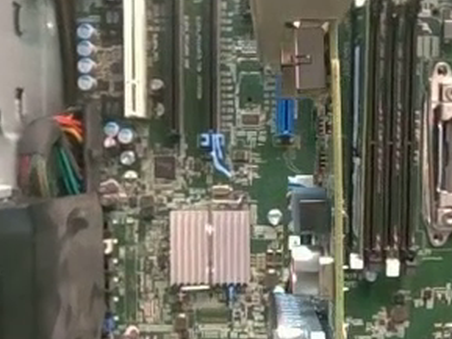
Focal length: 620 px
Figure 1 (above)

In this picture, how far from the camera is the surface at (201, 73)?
Around 35cm
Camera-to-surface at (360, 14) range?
Around 33cm
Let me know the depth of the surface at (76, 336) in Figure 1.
Around 28cm
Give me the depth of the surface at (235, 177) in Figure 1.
Around 35cm
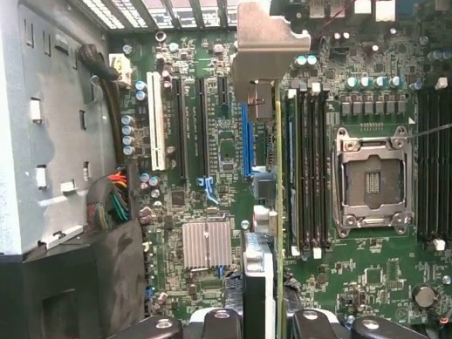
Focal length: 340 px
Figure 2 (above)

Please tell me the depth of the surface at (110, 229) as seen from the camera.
Around 25cm
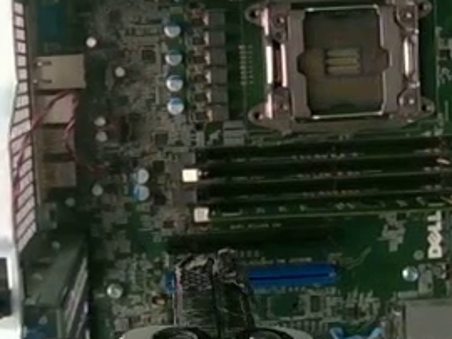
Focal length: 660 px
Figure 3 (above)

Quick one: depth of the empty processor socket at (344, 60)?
Around 36cm
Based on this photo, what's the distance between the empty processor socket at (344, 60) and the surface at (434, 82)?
Around 5cm
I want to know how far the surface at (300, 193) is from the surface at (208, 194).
Around 5cm
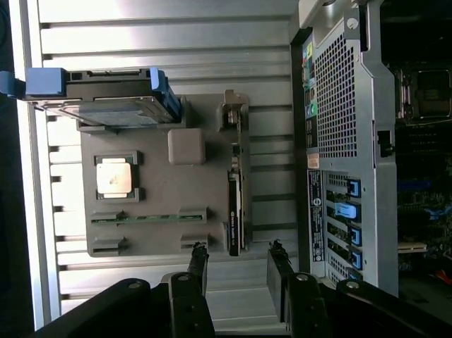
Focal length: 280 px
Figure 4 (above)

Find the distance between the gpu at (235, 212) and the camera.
Around 29cm
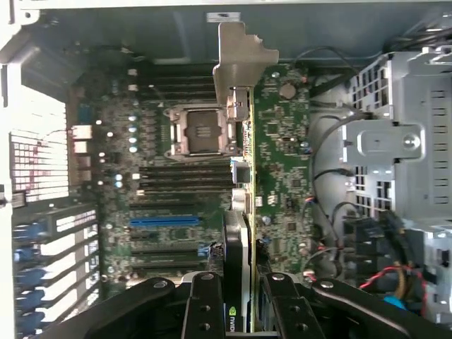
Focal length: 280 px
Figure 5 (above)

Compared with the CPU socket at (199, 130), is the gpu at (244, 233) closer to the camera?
Yes
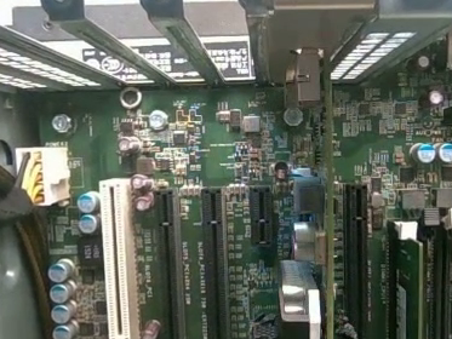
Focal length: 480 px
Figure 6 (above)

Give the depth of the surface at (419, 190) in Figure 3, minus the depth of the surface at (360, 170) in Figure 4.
14cm
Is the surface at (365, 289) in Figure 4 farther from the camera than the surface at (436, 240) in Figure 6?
No
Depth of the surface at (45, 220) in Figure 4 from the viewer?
Around 37cm
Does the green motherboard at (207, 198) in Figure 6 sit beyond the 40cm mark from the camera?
No
